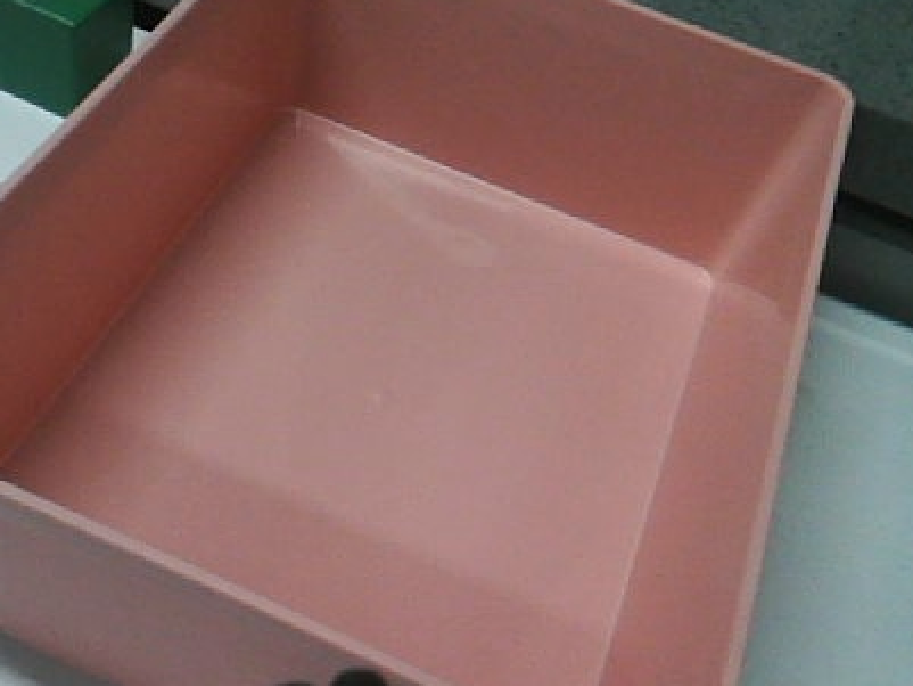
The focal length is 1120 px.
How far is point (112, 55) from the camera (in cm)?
51.1
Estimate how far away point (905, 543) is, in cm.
44.0
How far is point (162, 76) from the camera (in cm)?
39.6
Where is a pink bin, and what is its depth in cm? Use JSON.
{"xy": [369, 343], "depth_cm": 45.3}
